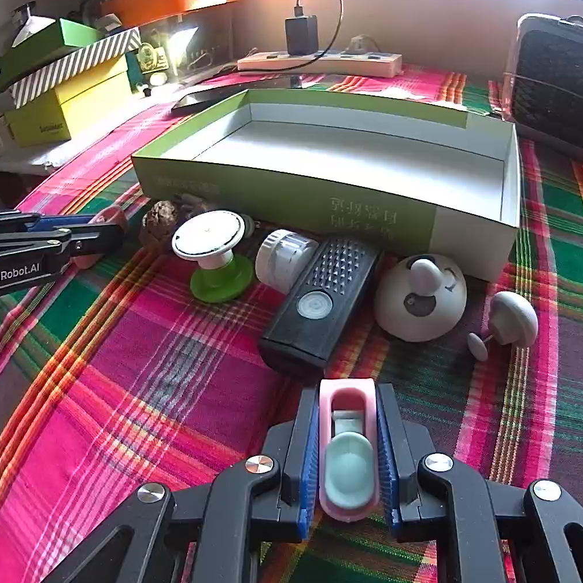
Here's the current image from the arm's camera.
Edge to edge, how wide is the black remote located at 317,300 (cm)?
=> Just about 2.5 centimetres.
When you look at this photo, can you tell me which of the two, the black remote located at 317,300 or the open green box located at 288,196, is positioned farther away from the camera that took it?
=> That would be the open green box.
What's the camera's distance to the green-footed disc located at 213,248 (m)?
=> Roughly 0.139 metres from the viewpoint.
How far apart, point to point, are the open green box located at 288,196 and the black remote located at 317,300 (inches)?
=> Somewhere around 2.8 inches.
